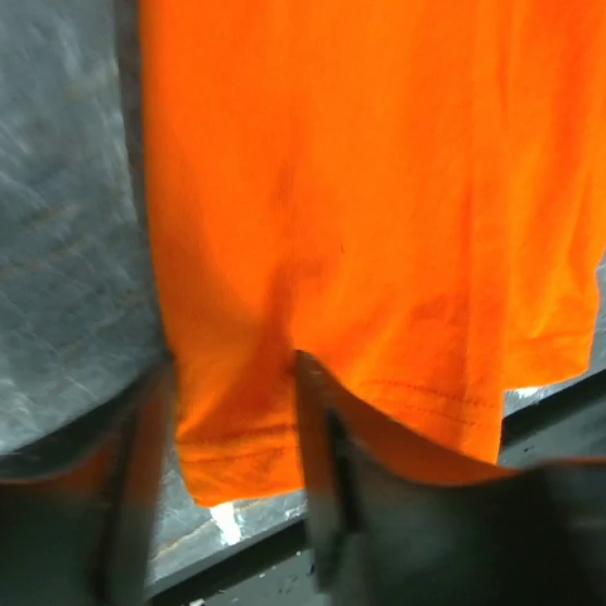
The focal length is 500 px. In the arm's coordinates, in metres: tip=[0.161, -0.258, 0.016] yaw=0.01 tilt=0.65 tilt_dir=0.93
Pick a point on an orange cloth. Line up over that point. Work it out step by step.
Orange cloth: pixel (390, 182)
Going straight down, the gripper lands at: (231, 366)
Gap right in the picture ~ 0.055 m
Gap up in the picture ~ 0.051 m
Picture right, in the arm's axes = (cos(yaw), sin(yaw)) = (cos(0.01), sin(0.01)) = (1.000, 0.010)
Picture up, in the arm's axes = (-sin(yaw), cos(yaw)) = (-0.010, 1.000)
Move = gap right * picture right + gap up * picture up = 0.055 * (1.000, 0.010) + 0.051 * (-0.010, 1.000) = (0.054, 0.052) m
Goal = tip + move = (0.161, -0.258) + (0.054, 0.052) = (0.215, -0.206) m
Length of the move = sqrt(0.054**2 + 0.052**2) = 0.075 m
Lined up to begin with (within 0.02 m)? 0.075 >= 0.02, so no
